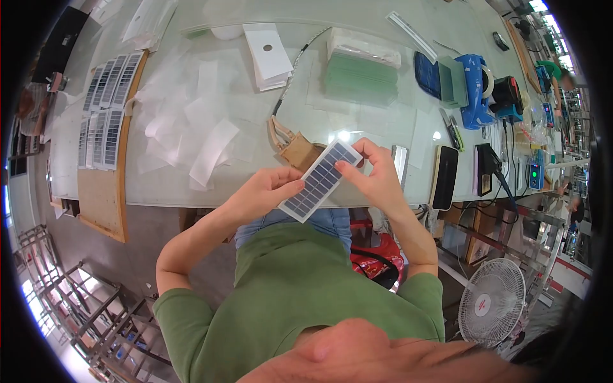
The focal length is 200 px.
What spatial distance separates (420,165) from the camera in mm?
397

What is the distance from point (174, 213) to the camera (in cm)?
108.7

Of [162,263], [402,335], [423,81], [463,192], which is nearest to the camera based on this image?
[402,335]

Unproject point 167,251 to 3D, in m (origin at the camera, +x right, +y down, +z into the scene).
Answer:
(-0.238, 0.111, 0.265)

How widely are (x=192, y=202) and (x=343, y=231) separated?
1.297 ft

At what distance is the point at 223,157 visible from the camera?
0.33m

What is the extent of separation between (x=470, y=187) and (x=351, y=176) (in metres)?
0.45

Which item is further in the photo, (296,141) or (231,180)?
(231,180)

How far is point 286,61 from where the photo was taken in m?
0.28

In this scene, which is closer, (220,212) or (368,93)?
(220,212)

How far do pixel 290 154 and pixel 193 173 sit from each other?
19.8 cm

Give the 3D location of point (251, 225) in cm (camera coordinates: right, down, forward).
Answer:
(-14.3, 10.4, 50.5)

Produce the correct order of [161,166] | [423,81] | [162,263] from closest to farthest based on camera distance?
[162,263] → [161,166] → [423,81]

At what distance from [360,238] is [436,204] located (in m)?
0.92

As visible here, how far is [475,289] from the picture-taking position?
55.2 centimetres

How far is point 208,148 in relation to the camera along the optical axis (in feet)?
1.06

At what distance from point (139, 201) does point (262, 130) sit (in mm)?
343

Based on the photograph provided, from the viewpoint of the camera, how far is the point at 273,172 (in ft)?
0.94

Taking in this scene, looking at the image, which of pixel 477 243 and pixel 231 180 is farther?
pixel 477 243

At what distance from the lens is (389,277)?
77.8 centimetres

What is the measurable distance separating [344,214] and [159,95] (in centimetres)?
55.6

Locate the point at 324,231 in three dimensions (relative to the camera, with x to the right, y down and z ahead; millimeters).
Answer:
(53, 116, 509)

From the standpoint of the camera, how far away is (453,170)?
40.0 centimetres
